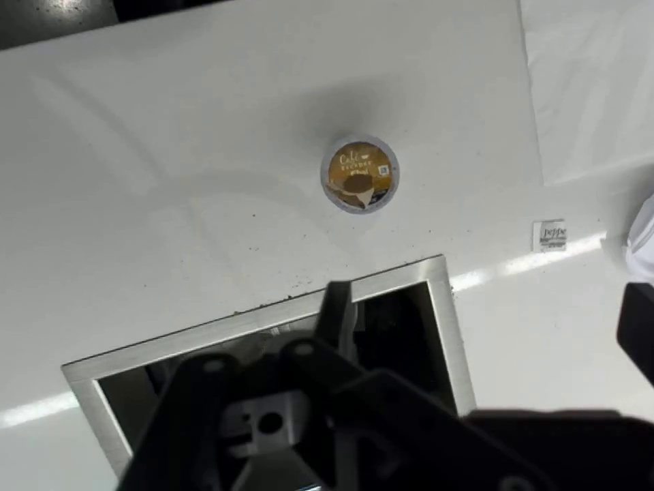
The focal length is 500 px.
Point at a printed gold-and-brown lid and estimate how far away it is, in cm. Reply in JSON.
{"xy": [361, 166], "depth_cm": 31.3}
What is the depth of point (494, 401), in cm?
44.3
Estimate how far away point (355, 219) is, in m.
0.369
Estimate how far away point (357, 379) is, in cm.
9.7
